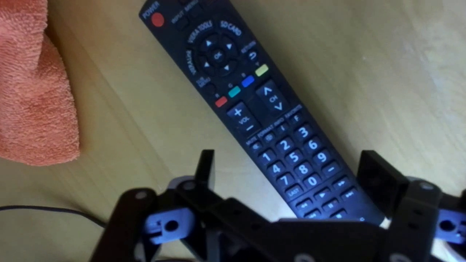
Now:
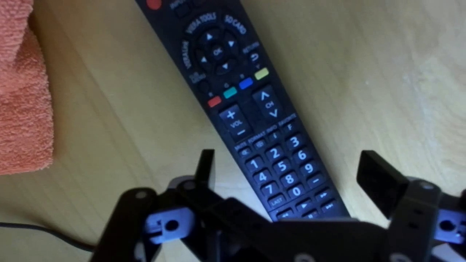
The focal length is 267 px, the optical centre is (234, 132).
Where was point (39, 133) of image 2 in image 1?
[66, 129]
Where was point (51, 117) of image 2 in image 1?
[75, 116]
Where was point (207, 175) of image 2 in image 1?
on the gripper
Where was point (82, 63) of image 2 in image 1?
[95, 67]
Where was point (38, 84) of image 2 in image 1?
[60, 88]
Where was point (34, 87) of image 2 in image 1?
[56, 90]
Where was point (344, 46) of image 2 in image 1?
[334, 23]
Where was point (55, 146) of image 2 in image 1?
[81, 140]
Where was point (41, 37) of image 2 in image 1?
[62, 48]
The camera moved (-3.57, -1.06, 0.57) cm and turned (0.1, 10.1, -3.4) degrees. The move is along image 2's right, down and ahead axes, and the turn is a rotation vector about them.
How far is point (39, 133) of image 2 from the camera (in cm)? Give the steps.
Same point in image 1: (66, 129)
Lens distortion: small
Corrected for the turn = (66, 129) rotated by (-0.1, -10.1, 3.4) degrees = (-8, 116)
Parallax in x = -8 − 39 = -47 px
Pixels from centre = -8 − 234 = -242 px
Depth = (focal length × move right − pixels from centre × move ahead) ÷ parallax = (267 × (-3.57) − (-242) × 0.57) ÷ (-47) = (-953.19 − (-137.94)) ÷ (-47) = -815.25 ÷ (-47) = 17.3 cm
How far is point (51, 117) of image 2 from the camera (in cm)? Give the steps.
Same point in image 1: (75, 116)
Lens distortion: small
Corrected for the turn = (75, 116) rotated by (-0.1, -10.1, 3.4) degrees = (4, 102)
Parallax in x = 4 − 51 = -47 px
Pixels from centre = 4 − 234 = -230 px
Depth = (focal length × move right − pixels from centre × move ahead) ÷ parallax = (267 × (-3.57) − (-230) × 0.57) ÷ (-47) = (-953.19 − (-131.1)) ÷ (-47) = -822.09 ÷ (-47) = 17.5 cm
